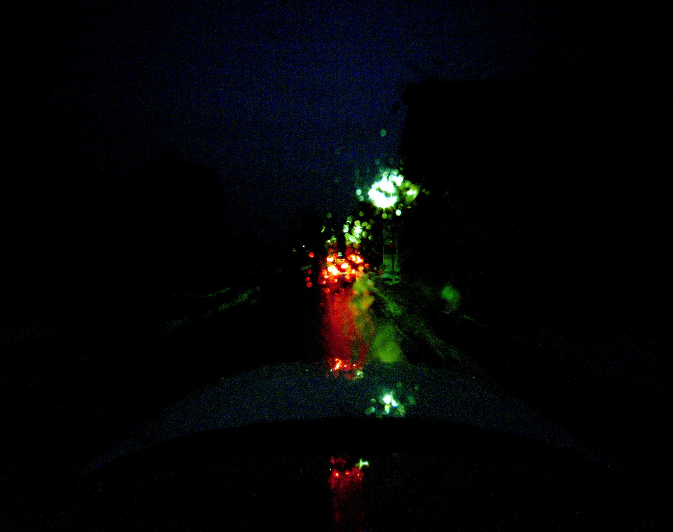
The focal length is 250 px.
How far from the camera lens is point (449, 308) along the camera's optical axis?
7378 mm

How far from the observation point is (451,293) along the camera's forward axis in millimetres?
7388

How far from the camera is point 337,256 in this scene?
5494 centimetres

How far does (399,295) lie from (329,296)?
10.7 feet

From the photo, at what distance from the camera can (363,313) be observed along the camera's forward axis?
7991 mm

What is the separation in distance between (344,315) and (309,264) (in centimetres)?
4431

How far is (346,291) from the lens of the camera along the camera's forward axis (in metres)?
14.0

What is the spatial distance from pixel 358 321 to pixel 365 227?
46736 mm

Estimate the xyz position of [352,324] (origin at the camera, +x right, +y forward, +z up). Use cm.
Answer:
(32, 686, -160)

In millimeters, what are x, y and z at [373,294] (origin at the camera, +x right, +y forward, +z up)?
(1576, 12235, -1451)

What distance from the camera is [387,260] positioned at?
26.4 metres

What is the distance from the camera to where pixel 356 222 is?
184 ft

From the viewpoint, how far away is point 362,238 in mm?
53607

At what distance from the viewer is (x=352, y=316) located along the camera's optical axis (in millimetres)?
7572

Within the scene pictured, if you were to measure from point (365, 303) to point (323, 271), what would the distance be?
785cm

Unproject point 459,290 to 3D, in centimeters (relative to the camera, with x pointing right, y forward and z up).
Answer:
(344, 735, -74)
